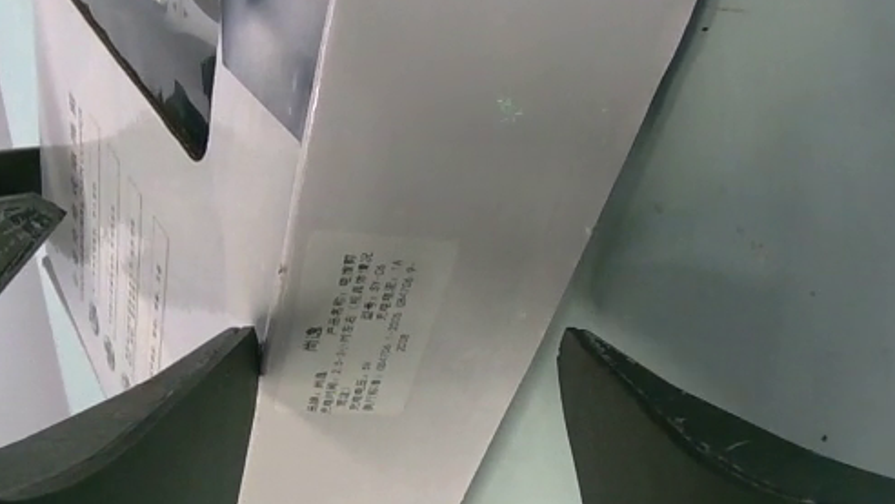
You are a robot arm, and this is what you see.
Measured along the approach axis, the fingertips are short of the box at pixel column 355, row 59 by 0.015 m.
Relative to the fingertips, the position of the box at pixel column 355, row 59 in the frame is higher.
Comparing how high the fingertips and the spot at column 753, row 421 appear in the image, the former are higher.
